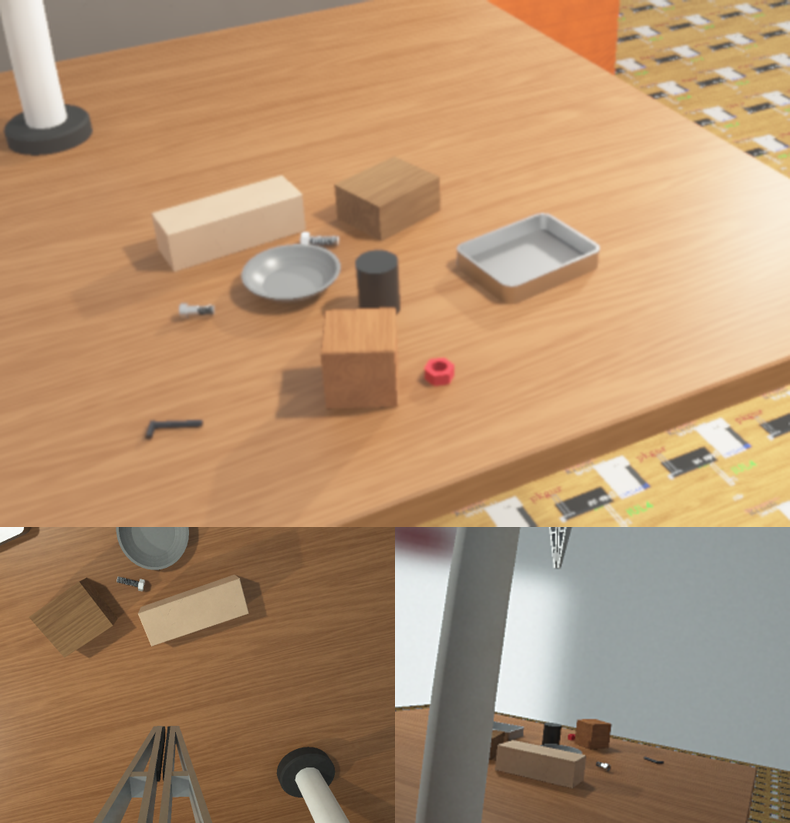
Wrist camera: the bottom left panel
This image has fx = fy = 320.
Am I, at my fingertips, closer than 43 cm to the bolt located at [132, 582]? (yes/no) Yes.
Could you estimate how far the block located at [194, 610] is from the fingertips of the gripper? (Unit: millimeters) 270 mm.
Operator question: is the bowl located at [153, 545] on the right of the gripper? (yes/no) No.
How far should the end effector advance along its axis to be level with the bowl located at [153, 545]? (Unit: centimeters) 30.1 cm.
